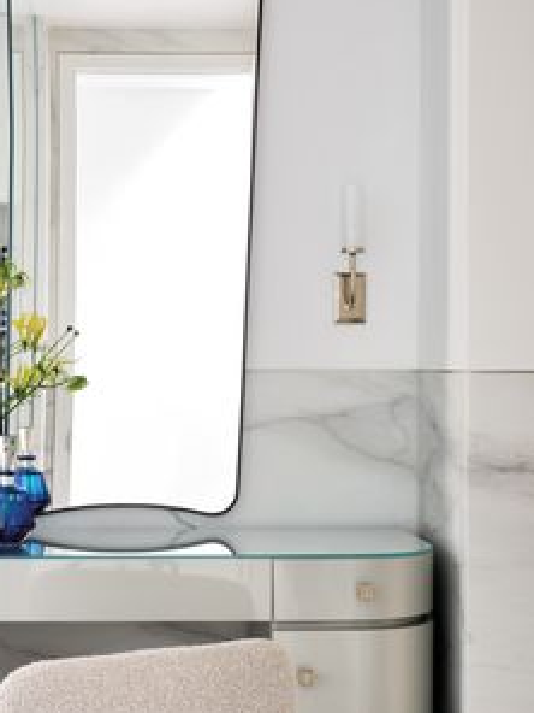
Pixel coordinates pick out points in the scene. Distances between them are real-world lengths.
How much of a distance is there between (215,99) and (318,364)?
0.65 m

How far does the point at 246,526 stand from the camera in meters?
3.53

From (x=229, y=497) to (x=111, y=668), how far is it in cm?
108

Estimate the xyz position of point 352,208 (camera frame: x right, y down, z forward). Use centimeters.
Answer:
(19, -33, 346)

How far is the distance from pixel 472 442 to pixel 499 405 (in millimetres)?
90

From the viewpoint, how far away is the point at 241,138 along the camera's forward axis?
11.5 feet

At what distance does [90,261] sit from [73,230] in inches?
3.2

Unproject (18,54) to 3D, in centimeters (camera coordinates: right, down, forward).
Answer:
(-56, -68, 345)

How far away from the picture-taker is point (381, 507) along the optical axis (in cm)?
356

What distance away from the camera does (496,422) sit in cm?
312

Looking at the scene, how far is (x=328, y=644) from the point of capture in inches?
123

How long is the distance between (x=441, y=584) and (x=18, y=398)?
3.31 ft

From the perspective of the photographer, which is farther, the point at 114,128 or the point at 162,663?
the point at 114,128

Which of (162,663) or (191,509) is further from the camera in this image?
(191,509)

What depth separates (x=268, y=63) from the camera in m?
3.54

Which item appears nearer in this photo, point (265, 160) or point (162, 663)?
point (162, 663)

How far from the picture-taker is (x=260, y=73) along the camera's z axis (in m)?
3.54

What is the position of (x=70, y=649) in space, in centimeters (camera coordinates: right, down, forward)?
(-46, 69, 358)

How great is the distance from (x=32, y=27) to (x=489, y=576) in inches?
61.7

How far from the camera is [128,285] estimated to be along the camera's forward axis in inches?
137

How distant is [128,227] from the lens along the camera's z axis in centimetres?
347
